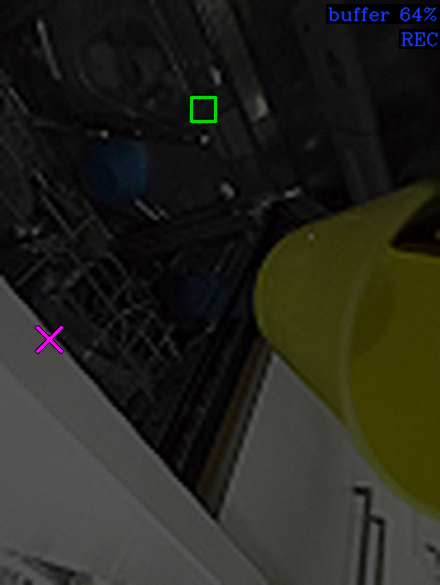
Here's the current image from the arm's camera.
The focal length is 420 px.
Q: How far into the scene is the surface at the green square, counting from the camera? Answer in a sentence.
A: The camera is 785 mm from the surface at the green square.
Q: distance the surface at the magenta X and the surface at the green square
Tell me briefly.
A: Just about 655 mm.
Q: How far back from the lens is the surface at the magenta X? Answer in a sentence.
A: The camera is 248 mm from the surface at the magenta X.
